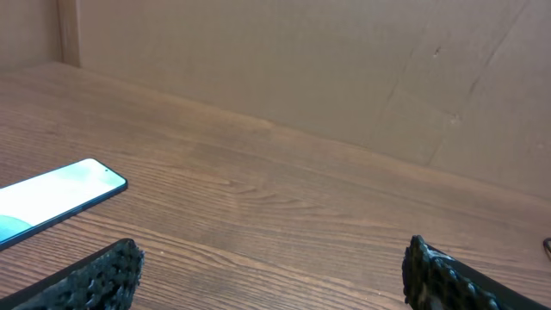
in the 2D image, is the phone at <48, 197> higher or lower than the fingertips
higher
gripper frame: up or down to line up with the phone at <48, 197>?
down
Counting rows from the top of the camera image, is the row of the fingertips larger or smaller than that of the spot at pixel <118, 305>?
smaller
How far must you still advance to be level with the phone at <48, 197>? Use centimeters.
17.1
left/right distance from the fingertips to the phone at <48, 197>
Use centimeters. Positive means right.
-23.9
